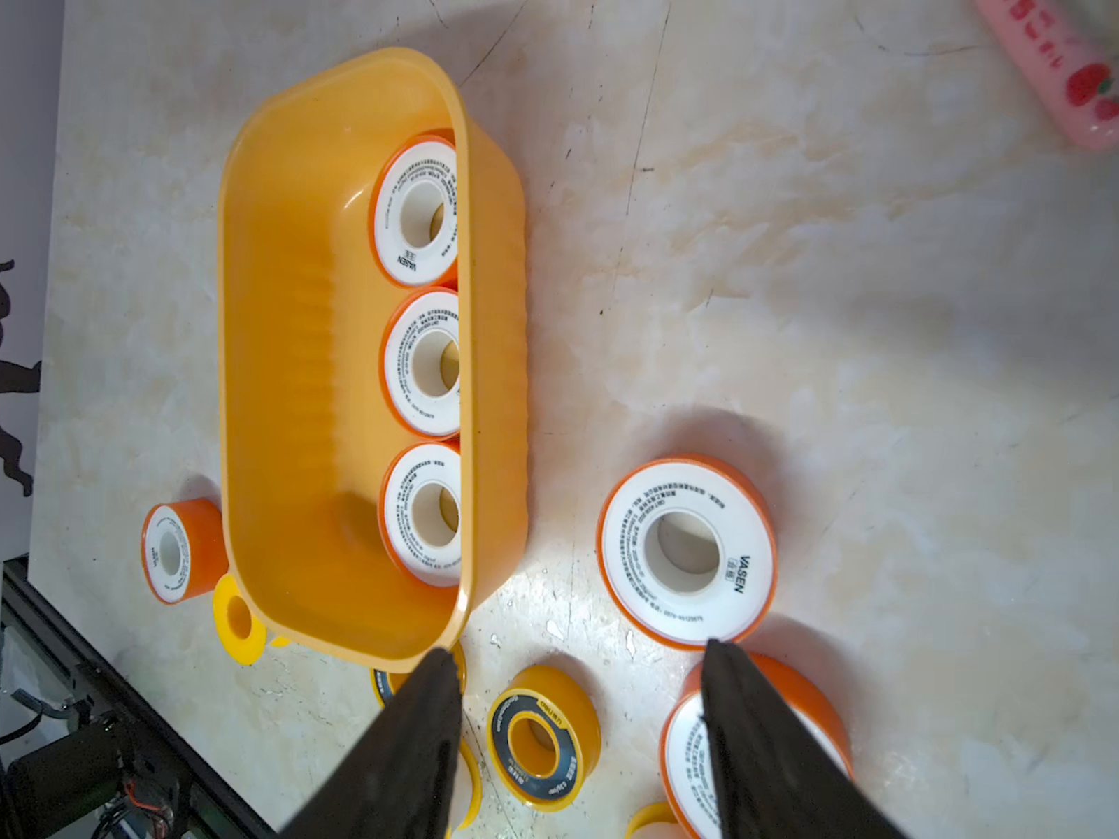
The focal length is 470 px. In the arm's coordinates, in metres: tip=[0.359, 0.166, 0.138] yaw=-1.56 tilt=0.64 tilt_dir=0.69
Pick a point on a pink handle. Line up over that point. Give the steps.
Pink handle: at (1066, 68)
Where the gripper would land: (704, 536)
Offset right in the picture ≈ 0.115 m
Offset up in the picture ≈ 0.151 m
Picture right, in the arm's axes = (cos(yaw), sin(yaw)) = (cos(-1.56), sin(-1.56)) = (0.011, -1.000)
Picture up, in the arm's axes = (-sin(yaw), cos(yaw)) = (1.000, 0.011)
Move = offset right × picture right + offset up × picture up = 0.115 × (0.011, -1.000) + 0.151 × (1.000, 0.011) = (0.152, -0.113) m
New position = tip + move = (0.359, 0.166) + (0.152, -0.113) = (0.511, 0.053) m
Distance to move = √(0.152² + (-0.113)²) = 0.189 m
Lined up to begin with (within 0.02 m)? 0.189 ≥ 0.02, so no
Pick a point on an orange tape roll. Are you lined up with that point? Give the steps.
Orange tape roll: at (184, 561)
Where the gripper would land: (704, 536)
Offset right in the picture ≈ -0.374 m
Offset up in the picture ≈ -0.053 m
Picture right, in the arm's axes = (cos(yaw), sin(yaw)) = (cos(-1.56), sin(-1.56)) = (0.011, -1.000)
Picture up, in the arm's axes = (-sin(yaw), cos(yaw)) = (1.000, 0.011)
Move = offset right × picture right + offset up × picture up = -0.374 × (0.011, -1.000) + (-0.053) × (1.000, 0.011) = (-0.057, 0.373) m
New position = tip + move = (0.359, 0.166) + (-0.057, 0.373) = (0.302, 0.539) m
Distance to move = √((-0.057)² + 0.373²) = 0.377 m
Lined up (within 0.02 m)? 0.377 ≥ 0.02, so no
